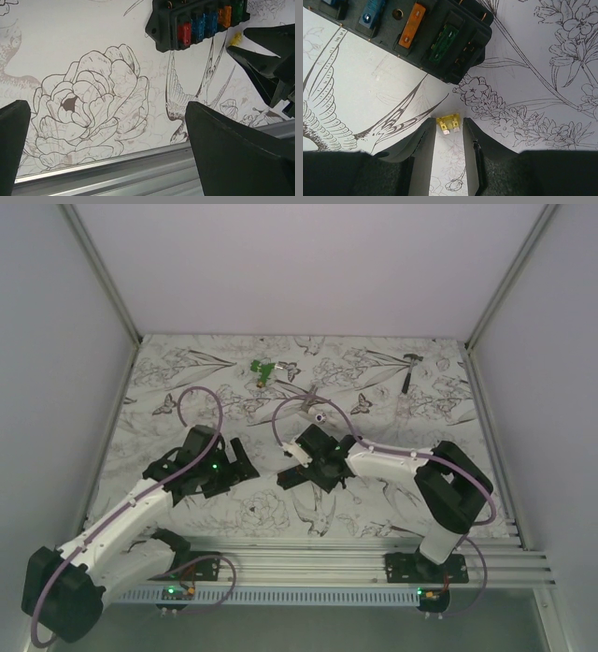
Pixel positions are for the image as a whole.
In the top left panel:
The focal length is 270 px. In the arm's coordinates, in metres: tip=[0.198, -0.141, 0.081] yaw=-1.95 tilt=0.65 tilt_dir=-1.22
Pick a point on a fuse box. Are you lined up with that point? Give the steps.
Fuse box: at (198, 14)
Where the gripper would land if lowered straight down: (52, 57)
Error right in the image ~ 0.117 m
Error up in the image ~ 0.027 m
Image right, in the arm's axes = (cos(yaw), sin(yaw)) = (cos(-1.95), sin(-1.95)) = (-0.370, -0.929)
Image up, in the arm's axes = (-sin(yaw), cos(yaw)) = (0.929, -0.370)
Move = error right * image right + error up * image up = 0.117 * (-0.370, -0.929) + 0.027 * (0.929, -0.370) = (-0.018, -0.119) m
New position = tip + move = (0.198, -0.141) + (-0.018, -0.119) = (0.180, -0.260) m
Distance to move = sqrt((-0.018)**2 + (-0.119)**2) = 0.120 m
Lined up (within 0.02 m)? 0.120 >= 0.02, so no
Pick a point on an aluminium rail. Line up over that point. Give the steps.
Aluminium rail: at (96, 181)
Where the gripper would land if lowered straight down: (52, 57)
Error right in the image ~ 0.035 m
Error up in the image ~ -0.159 m
Image right, in the arm's axes = (cos(yaw), sin(yaw)) = (cos(-1.95), sin(-1.95)) = (-0.370, -0.929)
Image up, in the arm's axes = (-sin(yaw), cos(yaw)) = (0.929, -0.370)
Move = error right * image right + error up * image up = 0.035 * (-0.370, -0.929) + (-0.159) * (0.929, -0.370) = (-0.161, 0.026) m
New position = tip + move = (0.198, -0.141) + (-0.161, 0.026) = (0.037, -0.115) m
Distance to move = sqrt((-0.161)**2 + 0.026**2) = 0.163 m
Lined up to begin with (within 0.02 m)? 0.163 >= 0.02, so no
